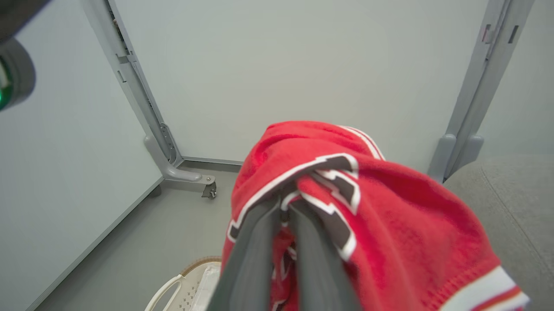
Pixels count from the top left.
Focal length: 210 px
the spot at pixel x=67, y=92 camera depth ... 498 millimetres
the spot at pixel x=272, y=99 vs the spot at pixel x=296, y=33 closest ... The spot at pixel x=296, y=33
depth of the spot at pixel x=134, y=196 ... 701 millimetres
